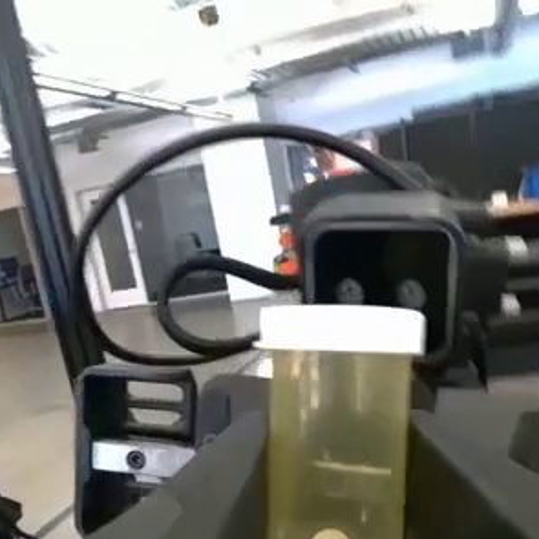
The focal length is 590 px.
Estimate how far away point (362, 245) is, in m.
0.18
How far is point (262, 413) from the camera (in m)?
0.10
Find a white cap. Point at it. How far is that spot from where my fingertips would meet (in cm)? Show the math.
Where the fingertips would meet: at (333, 433), depth: about 10.9 cm
White cap: at (317, 327), depth: about 9.4 cm
Ahead = object depth - fingertip depth = 9.4 - 10.9 = -1.5 cm
Right of the fingertips: about -0.4 cm
Down from the fingertips: about -1.9 cm
Total distance = sqrt(ahead^2 + right^2 + down^2) = sqrt((-1.5)^2 + (-0.4)^2 + (-1.9)^2) = 2.5 cm
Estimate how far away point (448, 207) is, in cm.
18.1
